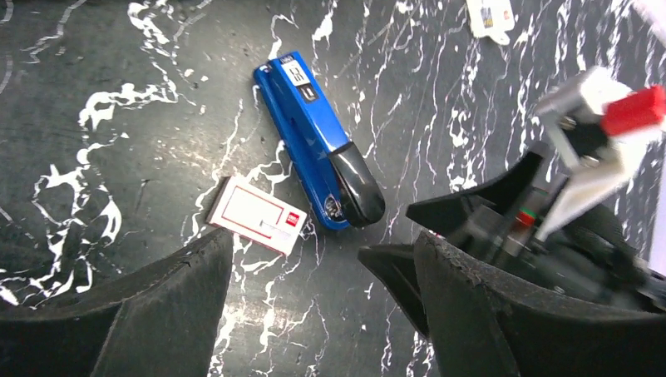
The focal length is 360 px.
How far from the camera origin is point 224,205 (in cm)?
26.2

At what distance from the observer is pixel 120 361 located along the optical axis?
0.225 feet

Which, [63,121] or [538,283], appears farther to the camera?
[63,121]

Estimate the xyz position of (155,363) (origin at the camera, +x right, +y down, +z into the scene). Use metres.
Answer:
(-0.042, 0.041, 0.083)

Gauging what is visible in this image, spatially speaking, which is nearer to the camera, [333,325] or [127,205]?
[127,205]

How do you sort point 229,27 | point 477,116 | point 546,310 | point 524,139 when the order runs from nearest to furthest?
point 546,310, point 229,27, point 477,116, point 524,139

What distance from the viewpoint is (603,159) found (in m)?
0.158

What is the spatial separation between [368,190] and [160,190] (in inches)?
5.93

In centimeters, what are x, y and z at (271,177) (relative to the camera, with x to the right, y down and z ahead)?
(-5.1, -0.9, 29.6)

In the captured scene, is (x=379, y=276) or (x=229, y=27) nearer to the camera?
(x=379, y=276)

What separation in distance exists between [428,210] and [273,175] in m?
0.132

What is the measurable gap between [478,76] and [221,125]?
30.7 cm

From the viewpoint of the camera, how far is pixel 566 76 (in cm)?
51.9

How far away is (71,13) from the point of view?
23.0 centimetres

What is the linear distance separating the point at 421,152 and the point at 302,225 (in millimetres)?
155

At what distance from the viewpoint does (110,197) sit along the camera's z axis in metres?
0.239

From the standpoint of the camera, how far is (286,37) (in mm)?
305

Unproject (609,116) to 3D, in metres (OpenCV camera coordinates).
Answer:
(0.114, -0.030, 0.148)

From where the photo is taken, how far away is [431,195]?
1.261ft

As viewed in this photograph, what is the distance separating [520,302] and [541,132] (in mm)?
487

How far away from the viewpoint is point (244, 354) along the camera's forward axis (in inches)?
11.13

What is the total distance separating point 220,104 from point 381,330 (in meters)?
0.255

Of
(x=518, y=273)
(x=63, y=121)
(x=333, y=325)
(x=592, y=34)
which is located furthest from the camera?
(x=592, y=34)
